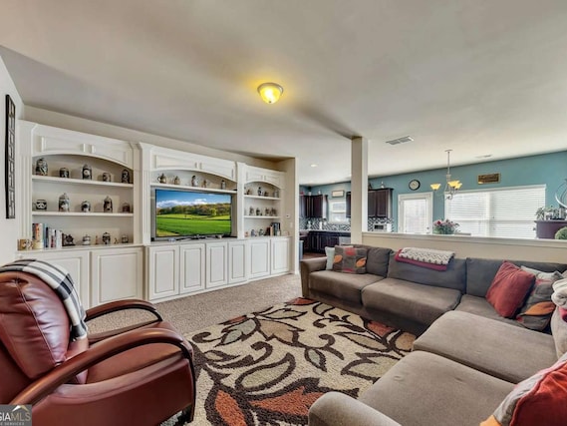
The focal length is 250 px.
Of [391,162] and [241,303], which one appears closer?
[241,303]

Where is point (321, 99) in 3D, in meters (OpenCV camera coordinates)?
(0.43, -1.28, 2.82)

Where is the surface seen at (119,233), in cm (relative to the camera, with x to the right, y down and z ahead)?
(-242, 31, 374)

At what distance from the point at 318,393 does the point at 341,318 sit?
4.30 ft

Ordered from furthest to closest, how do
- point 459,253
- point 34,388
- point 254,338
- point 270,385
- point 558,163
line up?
point 558,163 → point 459,253 → point 254,338 → point 270,385 → point 34,388

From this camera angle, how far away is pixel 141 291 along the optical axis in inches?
141

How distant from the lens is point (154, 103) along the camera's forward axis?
2948 millimetres

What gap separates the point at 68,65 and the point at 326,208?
8.19m

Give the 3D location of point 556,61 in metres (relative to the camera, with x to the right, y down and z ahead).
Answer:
(2.34, -1.30, 2.11)

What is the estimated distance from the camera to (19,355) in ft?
3.44

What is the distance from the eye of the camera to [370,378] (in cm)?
189

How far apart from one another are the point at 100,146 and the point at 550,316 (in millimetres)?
4948

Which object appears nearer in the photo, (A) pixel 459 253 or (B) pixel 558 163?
(A) pixel 459 253

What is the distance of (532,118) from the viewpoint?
335cm

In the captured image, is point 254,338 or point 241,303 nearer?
point 254,338

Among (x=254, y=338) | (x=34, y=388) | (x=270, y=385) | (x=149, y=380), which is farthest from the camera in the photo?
(x=254, y=338)

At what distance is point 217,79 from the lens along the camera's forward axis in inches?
95.3

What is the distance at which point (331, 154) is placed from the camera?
528 centimetres

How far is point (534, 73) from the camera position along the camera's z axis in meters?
2.30

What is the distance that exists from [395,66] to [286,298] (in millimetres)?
3160

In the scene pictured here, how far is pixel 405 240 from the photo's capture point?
3.60 m

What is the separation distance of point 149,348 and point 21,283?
29.5 inches

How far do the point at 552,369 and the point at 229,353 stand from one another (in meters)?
2.11
